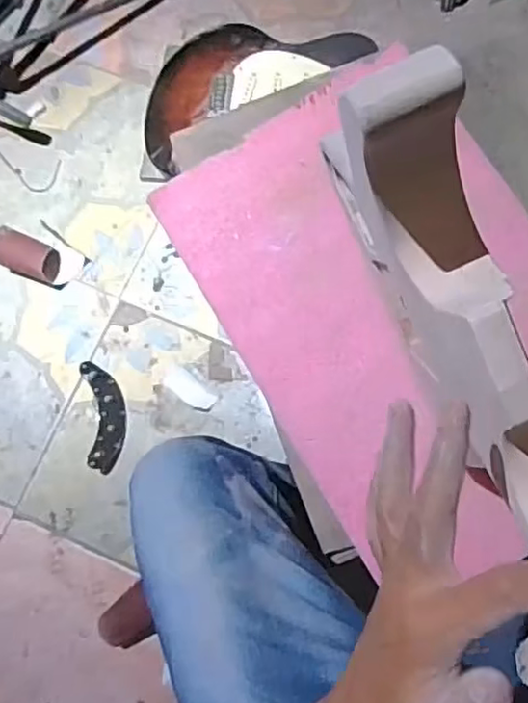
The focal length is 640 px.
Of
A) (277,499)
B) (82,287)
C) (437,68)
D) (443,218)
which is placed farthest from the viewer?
(82,287)

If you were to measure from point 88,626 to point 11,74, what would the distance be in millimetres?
1019

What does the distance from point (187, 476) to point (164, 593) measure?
9.9cm

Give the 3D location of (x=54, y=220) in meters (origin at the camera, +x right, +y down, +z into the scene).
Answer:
(-0.367, -0.234, 1.248)

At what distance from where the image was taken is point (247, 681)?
0.48 metres

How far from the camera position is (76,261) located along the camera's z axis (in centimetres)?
121.8

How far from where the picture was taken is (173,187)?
2.416ft

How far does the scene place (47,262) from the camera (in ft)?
4.00

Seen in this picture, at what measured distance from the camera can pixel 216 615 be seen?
505 mm

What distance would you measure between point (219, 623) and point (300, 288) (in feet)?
1.13

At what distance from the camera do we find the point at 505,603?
0.782ft

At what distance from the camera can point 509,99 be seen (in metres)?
0.68

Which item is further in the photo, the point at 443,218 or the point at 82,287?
the point at 82,287

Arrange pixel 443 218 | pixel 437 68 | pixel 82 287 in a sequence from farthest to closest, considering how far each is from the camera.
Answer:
pixel 82 287, pixel 443 218, pixel 437 68

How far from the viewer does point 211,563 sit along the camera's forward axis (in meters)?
0.53

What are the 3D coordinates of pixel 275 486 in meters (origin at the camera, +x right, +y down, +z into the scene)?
(0.014, 0.135, 0.631)

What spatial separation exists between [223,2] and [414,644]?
4.188 ft

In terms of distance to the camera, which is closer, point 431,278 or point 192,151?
point 431,278

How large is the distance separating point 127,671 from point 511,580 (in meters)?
0.97

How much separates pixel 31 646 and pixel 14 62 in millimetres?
1055

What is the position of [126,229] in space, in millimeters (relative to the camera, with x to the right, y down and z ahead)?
(-235, -216, 1215)

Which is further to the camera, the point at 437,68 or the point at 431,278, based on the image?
the point at 431,278

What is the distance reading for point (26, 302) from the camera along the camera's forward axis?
1.23 meters
